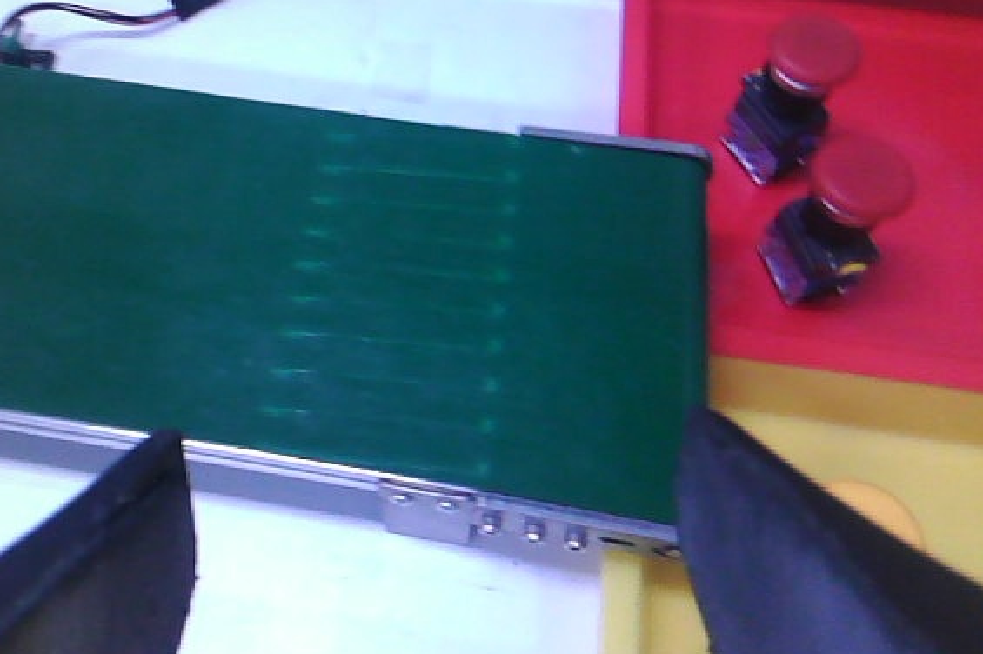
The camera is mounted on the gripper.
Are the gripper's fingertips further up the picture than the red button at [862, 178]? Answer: No
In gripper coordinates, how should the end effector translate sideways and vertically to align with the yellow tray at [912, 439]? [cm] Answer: Right: 19.9 cm, down: 12.9 cm
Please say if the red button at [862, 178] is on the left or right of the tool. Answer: Right
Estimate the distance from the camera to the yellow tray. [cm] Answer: 36.2 cm
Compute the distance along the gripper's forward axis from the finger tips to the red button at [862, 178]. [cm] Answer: 22.8 cm
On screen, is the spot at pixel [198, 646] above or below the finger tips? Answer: Below
